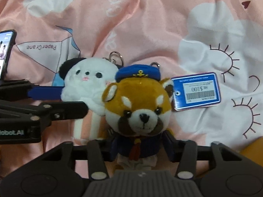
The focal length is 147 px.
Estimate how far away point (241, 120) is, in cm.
15.6
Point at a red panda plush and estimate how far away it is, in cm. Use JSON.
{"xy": [139, 107], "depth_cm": 11.4}
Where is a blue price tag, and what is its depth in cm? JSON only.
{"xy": [196, 91], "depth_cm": 17.1}
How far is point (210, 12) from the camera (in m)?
0.155
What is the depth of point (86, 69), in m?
0.167
